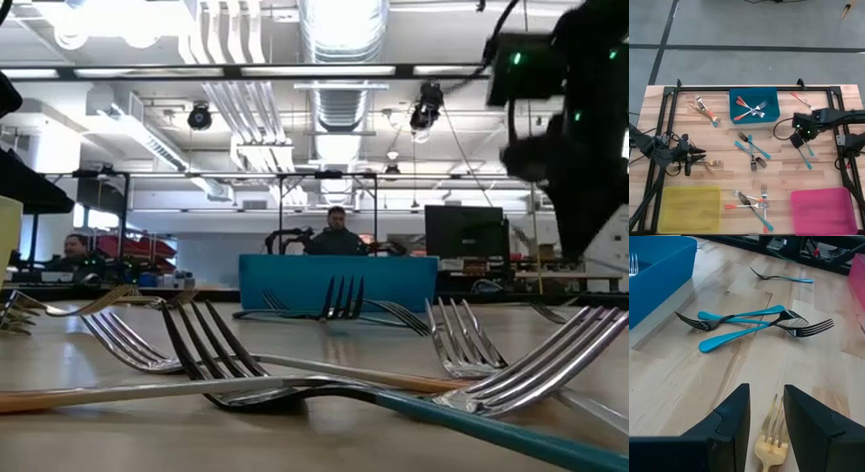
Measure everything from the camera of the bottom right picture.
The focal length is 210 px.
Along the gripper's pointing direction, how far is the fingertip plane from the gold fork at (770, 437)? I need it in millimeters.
For the fingertips to be even with the gold fork at (770, 437), the arm must advance 62 millimeters.
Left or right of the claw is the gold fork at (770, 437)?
For alignment with the gold fork at (770, 437), the direction of travel is right.
